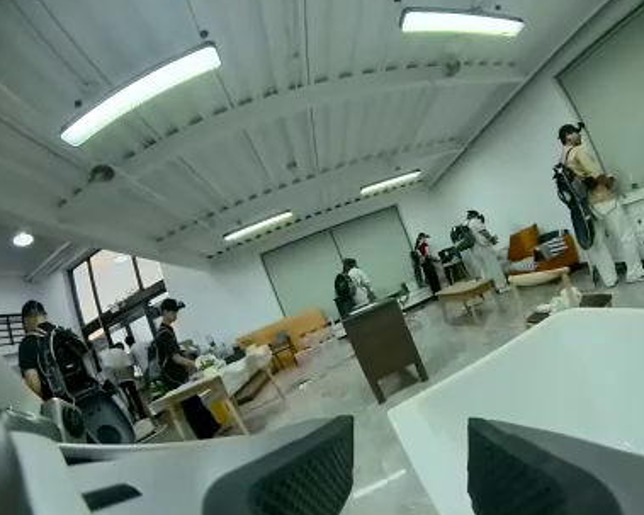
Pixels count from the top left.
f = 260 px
| farther from lens, the spot at <242, 247> or the spot at <378, 164> | spot at <242, 247> |
| farther from viewpoint the spot at <372, 313> vs the spot at <444, 384> | spot at <372, 313> |
| measured distance the bathtub seen at <622, 366> to the spot at <400, 262> (m) | 4.51 |
